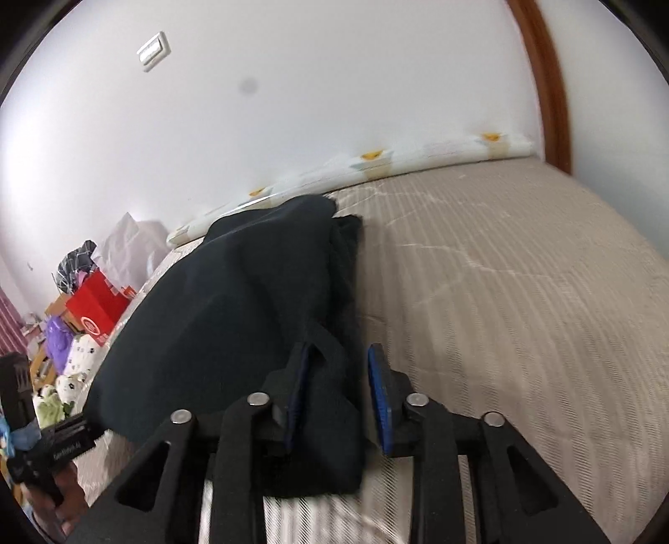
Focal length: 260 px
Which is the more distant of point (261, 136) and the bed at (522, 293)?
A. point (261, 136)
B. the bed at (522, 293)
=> A.
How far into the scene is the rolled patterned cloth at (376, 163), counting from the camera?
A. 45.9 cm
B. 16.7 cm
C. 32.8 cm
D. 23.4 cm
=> A.
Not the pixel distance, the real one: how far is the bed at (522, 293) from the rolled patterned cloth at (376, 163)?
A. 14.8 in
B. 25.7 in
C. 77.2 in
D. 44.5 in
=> A.
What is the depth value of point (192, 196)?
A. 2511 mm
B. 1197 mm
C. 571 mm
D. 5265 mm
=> C.
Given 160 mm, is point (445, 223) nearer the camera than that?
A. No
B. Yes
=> A.
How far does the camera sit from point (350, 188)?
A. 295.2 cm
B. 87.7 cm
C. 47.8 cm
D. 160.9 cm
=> C.
